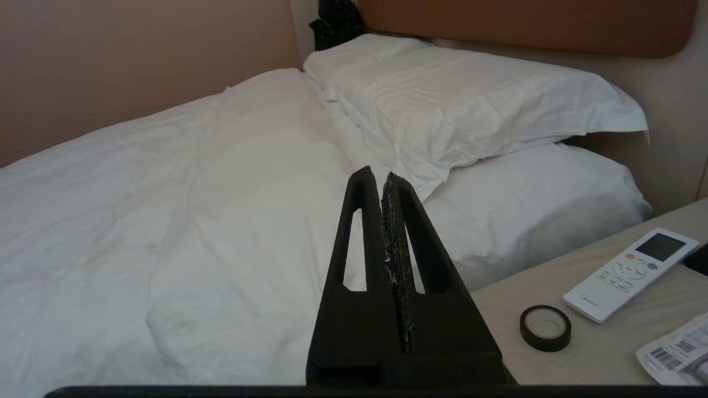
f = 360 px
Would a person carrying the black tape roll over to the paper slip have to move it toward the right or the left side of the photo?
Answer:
right
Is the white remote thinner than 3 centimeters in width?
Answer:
no
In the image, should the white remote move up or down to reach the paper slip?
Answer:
down
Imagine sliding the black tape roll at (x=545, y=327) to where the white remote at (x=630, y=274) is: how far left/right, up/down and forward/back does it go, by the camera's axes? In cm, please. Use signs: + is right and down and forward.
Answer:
11.9, -5.9, 2.1
